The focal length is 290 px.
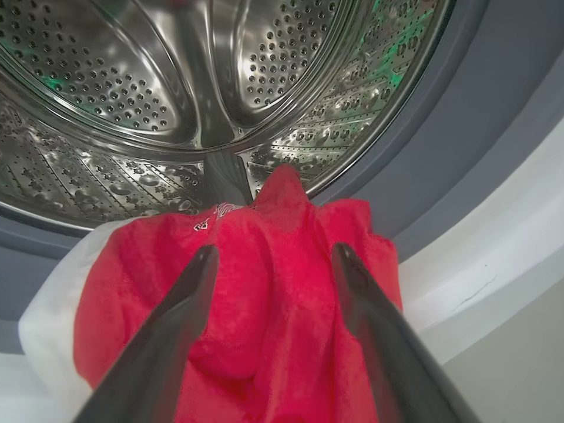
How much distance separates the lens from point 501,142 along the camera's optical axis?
0.131 metres

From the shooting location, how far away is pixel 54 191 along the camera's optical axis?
0.319 m

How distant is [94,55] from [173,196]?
220 mm

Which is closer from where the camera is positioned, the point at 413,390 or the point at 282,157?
the point at 413,390

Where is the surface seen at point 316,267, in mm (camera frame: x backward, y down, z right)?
(-160, 32, 20)

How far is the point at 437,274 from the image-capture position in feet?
0.699

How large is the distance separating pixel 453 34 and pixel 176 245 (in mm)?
214

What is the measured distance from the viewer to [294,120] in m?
0.484

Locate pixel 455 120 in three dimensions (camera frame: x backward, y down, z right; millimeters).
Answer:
(-148, -47, 88)

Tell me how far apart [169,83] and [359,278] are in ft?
1.462

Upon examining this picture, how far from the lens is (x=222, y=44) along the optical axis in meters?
0.408

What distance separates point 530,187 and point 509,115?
0.227 feet

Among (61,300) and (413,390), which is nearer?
(413,390)

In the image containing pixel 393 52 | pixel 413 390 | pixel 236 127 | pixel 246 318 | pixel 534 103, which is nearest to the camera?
pixel 413 390

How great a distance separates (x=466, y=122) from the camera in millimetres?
141

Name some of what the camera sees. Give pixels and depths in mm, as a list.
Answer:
- steel drum (133, 88): 423 mm

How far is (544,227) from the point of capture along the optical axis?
0.183m

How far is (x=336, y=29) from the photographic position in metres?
0.441
